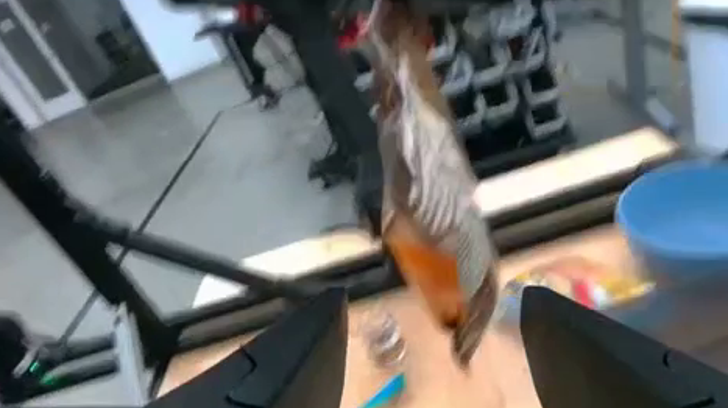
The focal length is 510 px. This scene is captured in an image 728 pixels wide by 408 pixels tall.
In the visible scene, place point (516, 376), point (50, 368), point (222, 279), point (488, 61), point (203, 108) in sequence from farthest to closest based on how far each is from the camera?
1. point (203, 108)
2. point (488, 61)
3. point (50, 368)
4. point (222, 279)
5. point (516, 376)

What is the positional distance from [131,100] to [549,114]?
4613mm

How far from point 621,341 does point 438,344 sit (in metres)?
0.490

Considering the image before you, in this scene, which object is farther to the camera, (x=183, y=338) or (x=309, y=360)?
(x=183, y=338)

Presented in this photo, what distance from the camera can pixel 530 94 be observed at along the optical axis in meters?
2.141

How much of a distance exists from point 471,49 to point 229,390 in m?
2.207

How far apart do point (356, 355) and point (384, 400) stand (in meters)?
0.079

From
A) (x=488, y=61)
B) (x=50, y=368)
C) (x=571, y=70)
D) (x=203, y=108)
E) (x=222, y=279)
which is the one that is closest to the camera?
(x=222, y=279)

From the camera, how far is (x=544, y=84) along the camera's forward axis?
6.999ft

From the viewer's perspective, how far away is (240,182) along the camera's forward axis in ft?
10.668

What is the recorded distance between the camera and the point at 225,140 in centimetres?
406.1

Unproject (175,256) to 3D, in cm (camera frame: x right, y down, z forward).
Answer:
(-23.0, 6.4, 62.2)

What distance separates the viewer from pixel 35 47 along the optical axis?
16.082 feet

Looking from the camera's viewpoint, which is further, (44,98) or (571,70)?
(44,98)

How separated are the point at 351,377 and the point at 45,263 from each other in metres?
3.065

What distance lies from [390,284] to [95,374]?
0.442 m

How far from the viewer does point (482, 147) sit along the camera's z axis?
228.6 centimetres

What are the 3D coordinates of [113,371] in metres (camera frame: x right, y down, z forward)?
(-0.352, 0.235, 0.710)

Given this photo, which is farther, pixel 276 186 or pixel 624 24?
pixel 276 186

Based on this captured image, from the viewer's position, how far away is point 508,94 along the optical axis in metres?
2.168

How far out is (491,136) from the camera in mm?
2271

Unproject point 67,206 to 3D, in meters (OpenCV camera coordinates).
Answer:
(-0.333, 0.003, 0.578)

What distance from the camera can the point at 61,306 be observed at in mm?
2542
